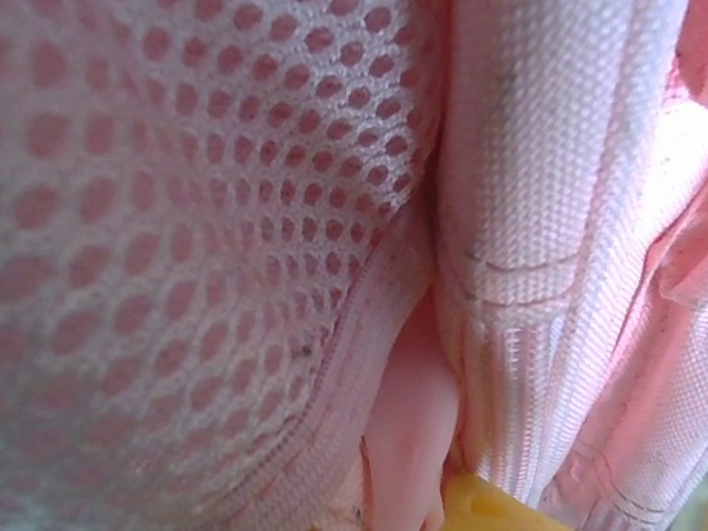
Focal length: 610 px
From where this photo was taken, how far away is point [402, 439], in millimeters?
78 millimeters
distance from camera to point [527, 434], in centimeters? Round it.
9 centimeters
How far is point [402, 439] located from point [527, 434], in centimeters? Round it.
2 centimeters
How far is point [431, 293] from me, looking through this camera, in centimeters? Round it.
8 centimeters
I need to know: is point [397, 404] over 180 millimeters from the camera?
nope
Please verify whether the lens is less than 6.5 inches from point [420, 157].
yep
